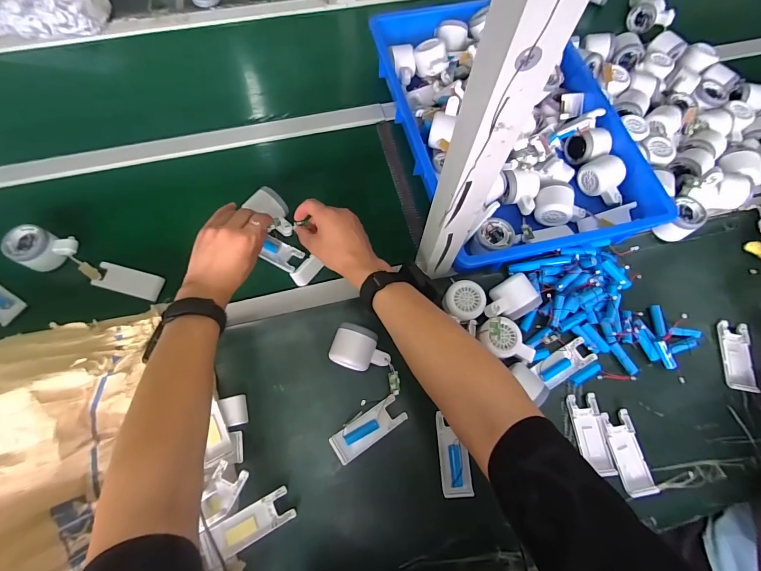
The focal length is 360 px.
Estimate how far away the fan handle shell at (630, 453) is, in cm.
49.4
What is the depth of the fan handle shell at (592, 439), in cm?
50.2
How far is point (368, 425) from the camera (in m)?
0.489
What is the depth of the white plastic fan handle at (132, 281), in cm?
56.2
